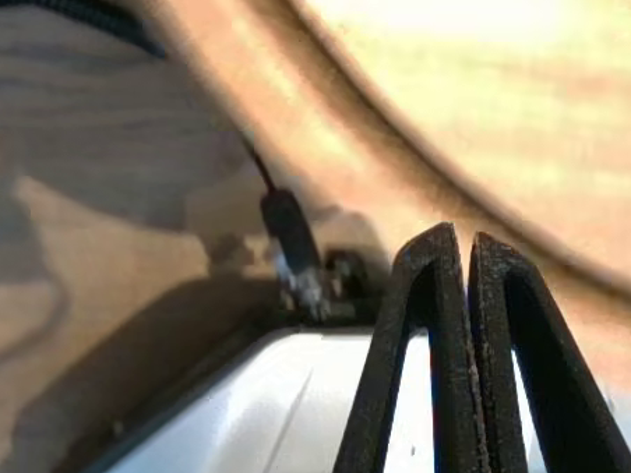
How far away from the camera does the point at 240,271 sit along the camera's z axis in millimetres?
786

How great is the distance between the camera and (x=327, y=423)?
1.804ft

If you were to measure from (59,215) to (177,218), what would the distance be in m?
0.09

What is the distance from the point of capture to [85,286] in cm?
76.3

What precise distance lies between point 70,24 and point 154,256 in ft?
0.64

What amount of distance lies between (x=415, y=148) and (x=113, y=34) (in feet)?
2.03

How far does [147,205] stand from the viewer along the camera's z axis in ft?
2.51

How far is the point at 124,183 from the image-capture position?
0.76 meters

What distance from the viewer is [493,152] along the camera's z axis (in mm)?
171

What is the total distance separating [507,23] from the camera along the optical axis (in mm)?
169

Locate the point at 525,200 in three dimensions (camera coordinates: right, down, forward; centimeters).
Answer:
(4.1, -0.7, 17.3)

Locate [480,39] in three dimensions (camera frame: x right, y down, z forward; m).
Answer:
(0.031, -0.037, 0.169)

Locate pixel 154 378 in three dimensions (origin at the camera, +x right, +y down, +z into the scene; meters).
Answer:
(-0.137, 0.123, 0.784)

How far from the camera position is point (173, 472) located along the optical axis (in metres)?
0.53

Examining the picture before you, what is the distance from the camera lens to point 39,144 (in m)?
0.74

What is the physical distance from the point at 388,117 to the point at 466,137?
17mm

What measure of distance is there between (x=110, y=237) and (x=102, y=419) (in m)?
0.16

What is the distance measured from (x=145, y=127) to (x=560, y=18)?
0.62 meters
